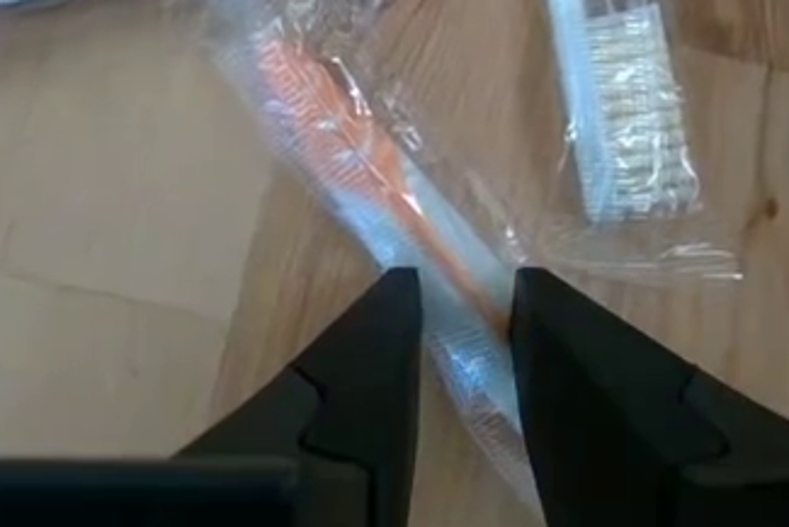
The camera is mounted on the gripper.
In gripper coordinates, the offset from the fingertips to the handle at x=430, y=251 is 0.2 in to the left, 0.3 in up and 0.0 in forward.
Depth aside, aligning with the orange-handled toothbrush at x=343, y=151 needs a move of 0.7 in to the left and 0.8 in up.
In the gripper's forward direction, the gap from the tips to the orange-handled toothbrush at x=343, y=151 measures 0.3 in.
